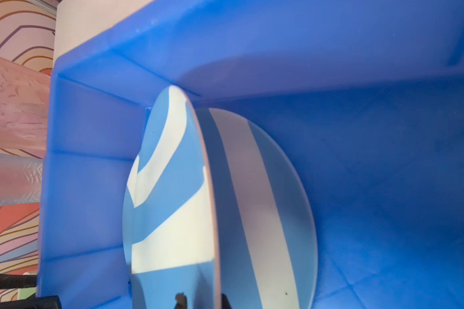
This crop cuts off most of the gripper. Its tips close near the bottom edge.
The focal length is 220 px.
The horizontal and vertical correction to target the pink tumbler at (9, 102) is 16.9 cm to the left and 5.5 cm up.
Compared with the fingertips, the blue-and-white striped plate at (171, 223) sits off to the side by 1.5 cm to the left.
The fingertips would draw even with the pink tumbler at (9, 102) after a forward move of 14.7 cm.
